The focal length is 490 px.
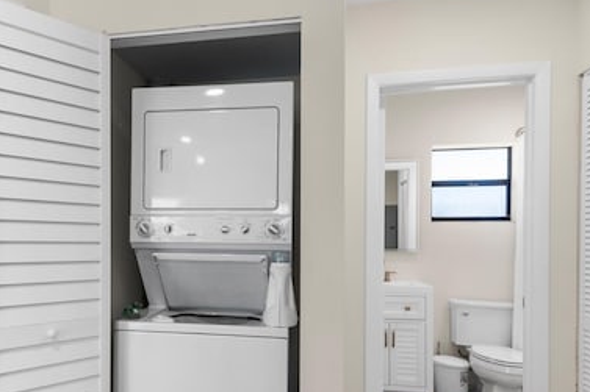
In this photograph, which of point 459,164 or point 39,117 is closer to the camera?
point 39,117

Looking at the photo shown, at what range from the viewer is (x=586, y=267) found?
2584 millimetres

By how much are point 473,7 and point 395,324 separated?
219 cm

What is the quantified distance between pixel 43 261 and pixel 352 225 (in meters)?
1.70

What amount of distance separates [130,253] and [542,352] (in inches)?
83.5

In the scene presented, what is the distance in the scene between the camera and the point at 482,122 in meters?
4.43

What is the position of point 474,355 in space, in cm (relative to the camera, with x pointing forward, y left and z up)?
(366, -127, -115)

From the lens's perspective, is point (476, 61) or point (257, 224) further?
point (476, 61)

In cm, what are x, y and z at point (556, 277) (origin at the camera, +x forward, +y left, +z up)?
(266, -128, -42)

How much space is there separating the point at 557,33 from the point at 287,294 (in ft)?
6.45

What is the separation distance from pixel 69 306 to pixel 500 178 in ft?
12.1

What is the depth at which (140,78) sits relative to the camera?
9.04ft

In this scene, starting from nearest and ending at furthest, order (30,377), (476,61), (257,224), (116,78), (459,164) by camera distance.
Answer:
(30,377) → (257,224) → (116,78) → (476,61) → (459,164)

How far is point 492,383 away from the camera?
11.7 ft

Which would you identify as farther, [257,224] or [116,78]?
[116,78]

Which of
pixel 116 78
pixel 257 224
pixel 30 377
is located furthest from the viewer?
pixel 116 78

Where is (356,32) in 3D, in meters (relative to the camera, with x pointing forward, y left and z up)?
(2.91, -0.32, 0.89)

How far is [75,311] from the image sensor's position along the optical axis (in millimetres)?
1705

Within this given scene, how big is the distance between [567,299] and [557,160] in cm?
70

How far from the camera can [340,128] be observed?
1848 millimetres

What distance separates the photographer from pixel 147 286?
7.16 feet

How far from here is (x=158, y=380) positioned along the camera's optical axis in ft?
6.16

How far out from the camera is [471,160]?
14.5 ft
